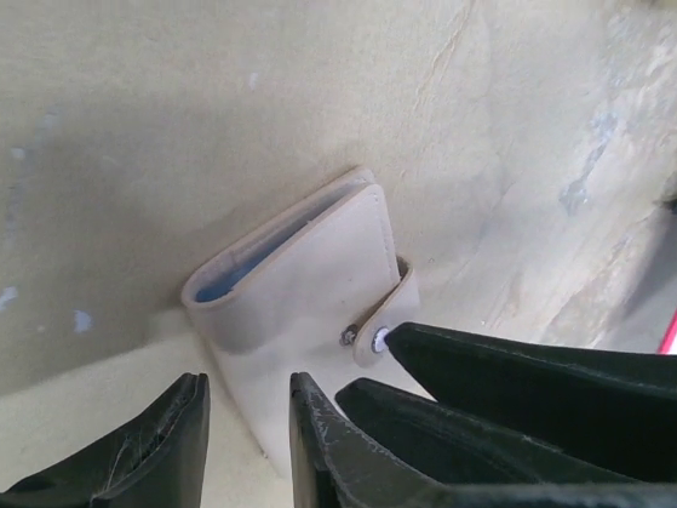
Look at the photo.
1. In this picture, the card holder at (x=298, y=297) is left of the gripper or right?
right
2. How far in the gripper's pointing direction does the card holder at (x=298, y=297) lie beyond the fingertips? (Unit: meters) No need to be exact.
0.03
